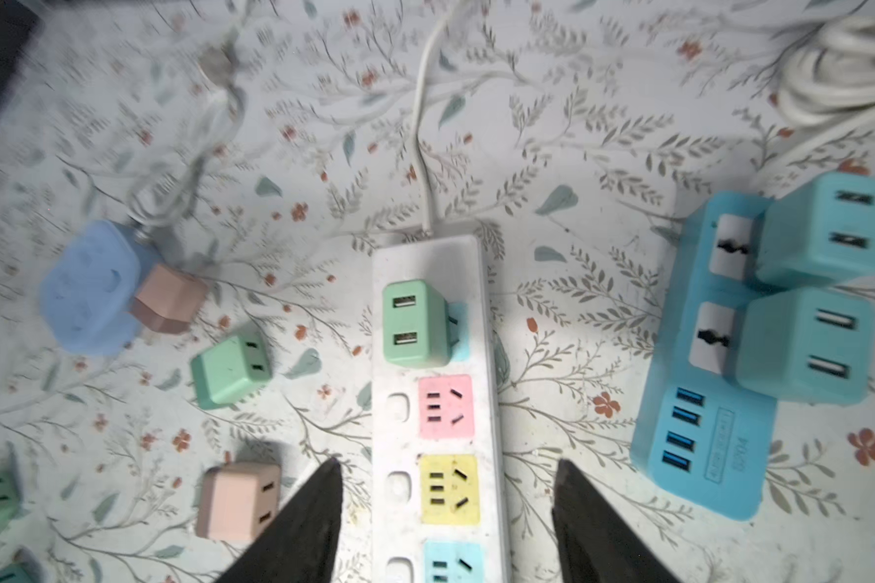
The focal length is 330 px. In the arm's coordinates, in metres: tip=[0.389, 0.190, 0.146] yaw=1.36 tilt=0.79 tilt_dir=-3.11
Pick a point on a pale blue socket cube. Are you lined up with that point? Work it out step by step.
Pale blue socket cube: pixel (825, 232)
Spot straight below the gripper: (486, 434)
Error right in the image ≈ 0.149 m
Error up in the image ≈ 0.080 m
Image right, in the arm's axes = (cos(yaw), sin(yaw)) = (cos(1.36), sin(1.36)) = (0.209, 0.978)
Image up, in the arm's axes = (-sin(yaw), cos(yaw)) = (-0.978, 0.209)
Move = error right × image right + error up × image up = 0.149 × (0.209, 0.978) + 0.080 × (-0.978, 0.209) = (-0.047, 0.162) m
Target = tip + move = (0.389, 0.190) + (-0.047, 0.162) = (0.342, 0.352) m
Distance to move = √((-0.047)² + 0.162²) = 0.169 m
Lined up (within 0.02 m)? 0.169 ≥ 0.02, so no
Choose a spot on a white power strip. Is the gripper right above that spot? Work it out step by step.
White power strip: pixel (427, 557)
Spot straight below the gripper: (486, 434)
Error right in the image ≈ -0.036 m
Error up in the image ≈ -0.061 m
Image right, in the arm's axes = (cos(yaw), sin(yaw)) = (cos(1.36), sin(1.36)) = (0.209, 0.978)
Image up, in the arm's axes = (-sin(yaw), cos(yaw)) = (-0.978, 0.209)
Move = error right × image right + error up × image up = -0.036 × (0.209, 0.978) + (-0.061) × (-0.978, 0.209) = (0.052, -0.048) m
Target = tip + move = (0.389, 0.190) + (0.052, -0.048) = (0.441, 0.142) m
Distance to move = √(0.052² + (-0.048)²) = 0.071 m
Lined up (within 0.02 m)? 0.071 ≥ 0.02, so no
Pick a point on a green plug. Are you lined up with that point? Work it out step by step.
Green plug: pixel (414, 304)
Spot straight below the gripper: (486, 434)
Error right in the image ≈ -0.030 m
Error up in the image ≈ 0.062 m
Image right, in the arm's axes = (cos(yaw), sin(yaw)) = (cos(1.36), sin(1.36)) = (0.209, 0.978)
Image up, in the arm's axes = (-sin(yaw), cos(yaw)) = (-0.978, 0.209)
Move = error right × image right + error up × image up = -0.030 × (0.209, 0.978) + 0.062 × (-0.978, 0.209) = (-0.067, -0.016) m
Target = tip + move = (0.389, 0.190) + (-0.067, -0.016) = (0.322, 0.174) m
Distance to move = √((-0.067)² + (-0.016)²) = 0.069 m
Lined up (within 0.02 m)? 0.069 ≥ 0.02, so no
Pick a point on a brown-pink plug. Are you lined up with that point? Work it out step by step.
Brown-pink plug: pixel (171, 294)
Spot straight below the gripper: (486, 434)
Error right in the image ≈ -0.257 m
Error up in the image ≈ 0.096 m
Image right, in the arm's axes = (cos(yaw), sin(yaw)) = (cos(1.36), sin(1.36)) = (0.209, 0.978)
Image up, in the arm's axes = (-sin(yaw), cos(yaw)) = (-0.978, 0.209)
Move = error right × image right + error up × image up = -0.257 × (0.209, 0.978) + 0.096 × (-0.978, 0.209) = (-0.148, -0.231) m
Target = tip + move = (0.389, 0.190) + (-0.148, -0.231) = (0.241, -0.041) m
Distance to move = √((-0.148)² + (-0.231)²) = 0.274 m
Lined up (within 0.02 m)? 0.274 ≥ 0.02, so no
